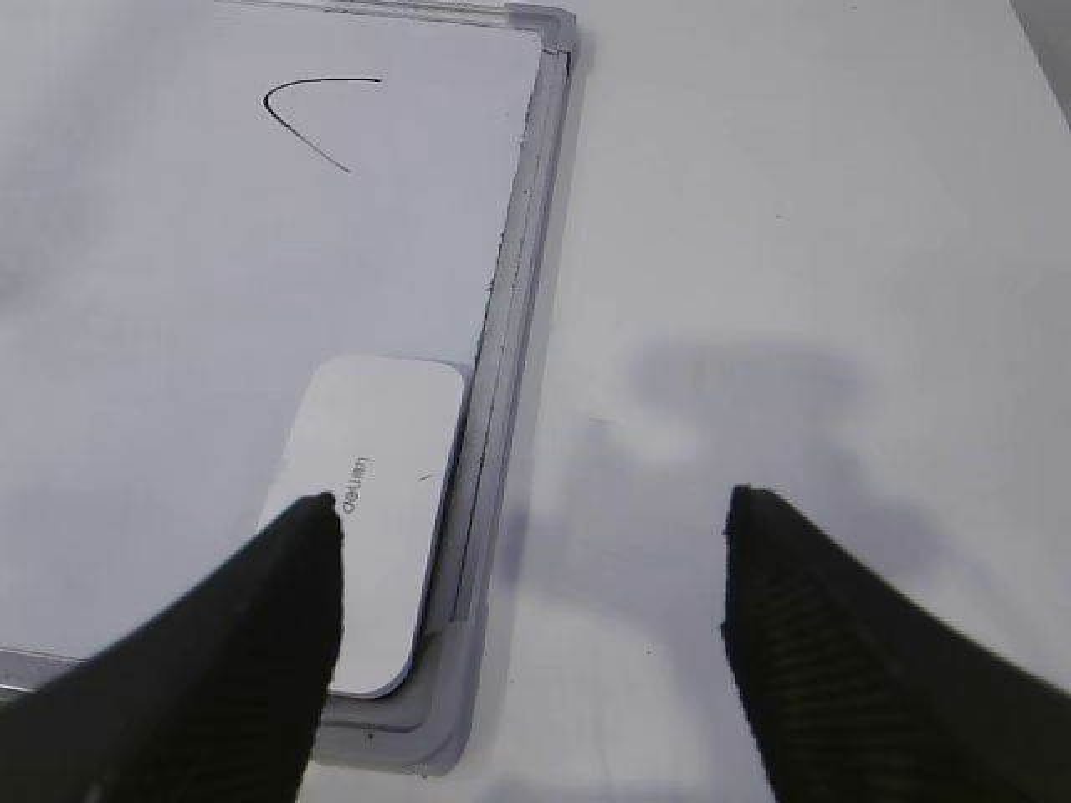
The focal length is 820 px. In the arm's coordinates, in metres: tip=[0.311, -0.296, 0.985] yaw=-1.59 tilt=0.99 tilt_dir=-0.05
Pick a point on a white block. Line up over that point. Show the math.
White block: at (377, 501)
Where the gripper would land: (492, 746)
Offset right in the image ≈ -0.043 m
Offset up in the image ≈ 0.074 m
Image right, in the arm's axes = (cos(yaw), sin(yaw)) = (cos(-1.59), sin(-1.59)) = (-0.019, -1.000)
Image up, in the arm's axes = (-sin(yaw), cos(yaw)) = (1.000, -0.019)
Move = offset right · image right + offset up · image up = -0.043 · (-0.019, -1.000) + 0.074 · (1.000, -0.019) = (0.075, 0.042) m
Goal = tip + move = (0.311, -0.296) + (0.075, 0.042) = (0.386, -0.254) m
Length of the move = √(0.075² + 0.042²) = 0.086 m
Already lined up (within 0.02 m)? 0.086 ≥ 0.02, so no
